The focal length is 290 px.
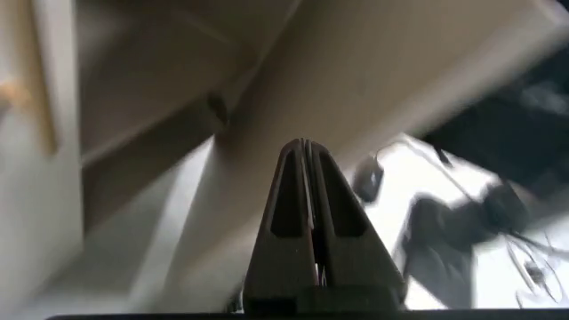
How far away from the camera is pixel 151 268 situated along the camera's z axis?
673mm

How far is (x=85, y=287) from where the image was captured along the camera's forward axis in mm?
586

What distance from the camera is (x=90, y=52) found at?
398 mm

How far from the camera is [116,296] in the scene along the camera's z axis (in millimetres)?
609

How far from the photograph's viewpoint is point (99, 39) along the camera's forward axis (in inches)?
16.33

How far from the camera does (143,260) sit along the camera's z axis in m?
0.67

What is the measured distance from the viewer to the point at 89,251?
0.62 meters

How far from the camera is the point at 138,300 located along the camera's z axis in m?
0.62

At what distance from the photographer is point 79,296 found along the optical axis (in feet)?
1.88
